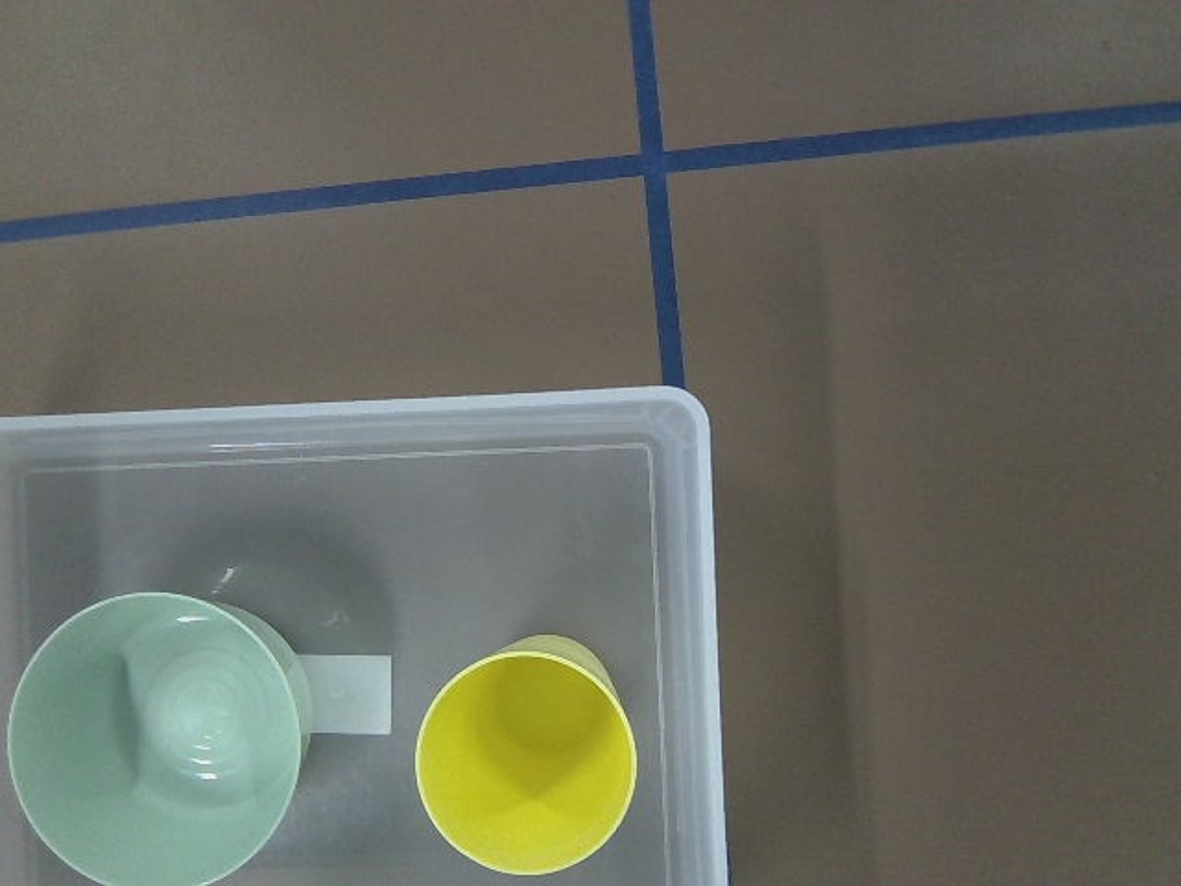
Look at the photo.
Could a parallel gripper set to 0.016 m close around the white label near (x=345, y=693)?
no
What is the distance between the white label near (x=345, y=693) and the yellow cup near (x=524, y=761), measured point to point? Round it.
about 0.09 m
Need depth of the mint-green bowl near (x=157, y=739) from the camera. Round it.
about 0.38 m
